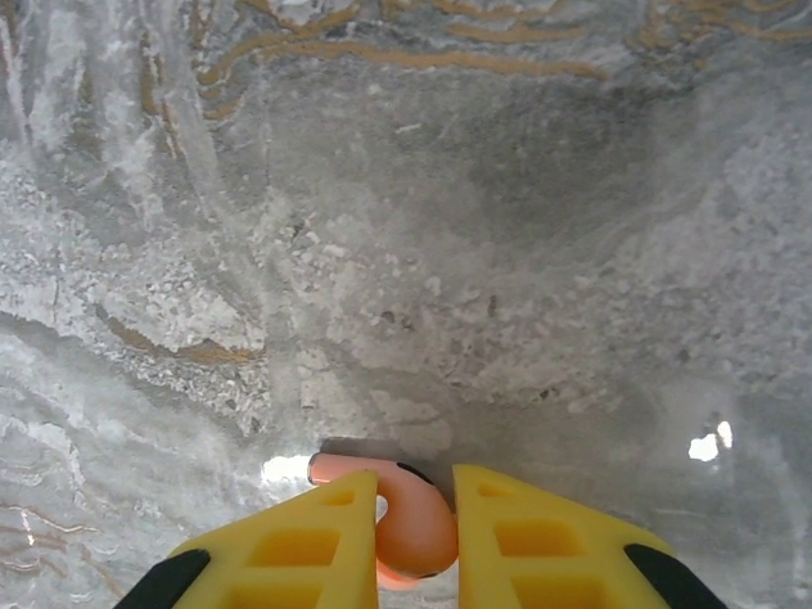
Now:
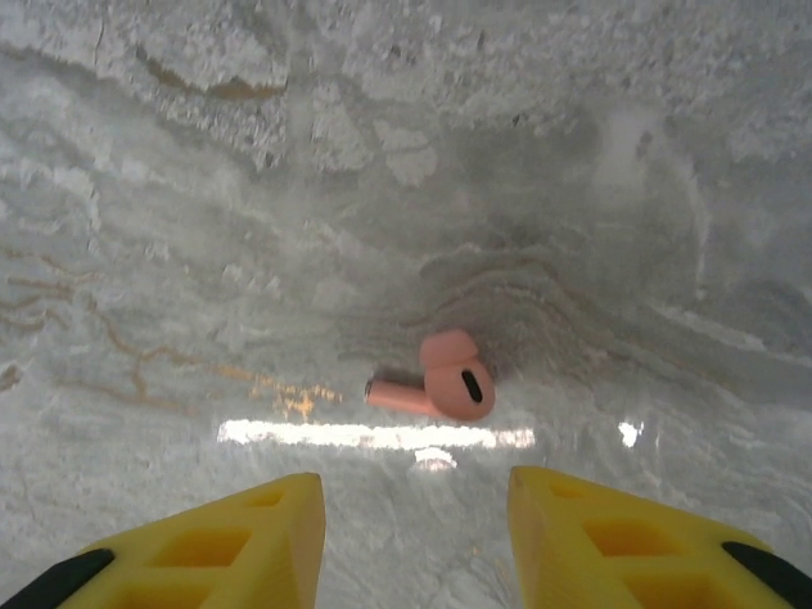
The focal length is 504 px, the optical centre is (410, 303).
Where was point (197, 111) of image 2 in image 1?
[169, 372]
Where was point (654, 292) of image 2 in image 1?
[737, 586]
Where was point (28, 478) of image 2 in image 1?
out of view
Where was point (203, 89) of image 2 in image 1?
[173, 350]
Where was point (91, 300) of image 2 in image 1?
[85, 551]
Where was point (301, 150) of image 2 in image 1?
[290, 418]
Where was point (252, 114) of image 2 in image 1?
[230, 379]
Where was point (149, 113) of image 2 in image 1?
[118, 373]
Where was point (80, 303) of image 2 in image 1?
[74, 554]
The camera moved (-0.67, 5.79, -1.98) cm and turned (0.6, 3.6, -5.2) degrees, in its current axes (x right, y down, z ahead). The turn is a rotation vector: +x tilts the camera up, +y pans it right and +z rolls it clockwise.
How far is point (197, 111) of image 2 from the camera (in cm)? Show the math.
In image 1: (169, 372)
Lens distortion: small
With the camera's turn undone = (169, 372) rotated by (-0.6, -3.6, 5.2) degrees = (123, 355)
Shift in y = 355 - 111 = 244 px
Pixels from centre = 355 - 303 = 52 px
Depth = (focal length * move down - pixels from centre * move ahead) / shift = (504 * 5.79 - 52 * (-1.98)) / 244 = (2918.16 - (-102.96)) / 244 = 3021.12 / 244 = 12.4 cm
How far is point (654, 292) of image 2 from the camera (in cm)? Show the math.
In image 1: (737, 586)
Lens distortion: small
With the camera's turn undone = (737, 586) rotated by (-0.6, -3.6, 5.2) degrees = (670, 609)
Shift in y = 609 - 292 = 317 px
Pixels from centre = 609 - 303 = 306 px
Depth = (focal length * move down - pixels from centre * move ahead) / shift = (504 * 5.79 - 306 * (-1.98)) / 317 = (2918.16 - (-605.88)) / 317 = 3524.04 / 317 = 11.1 cm
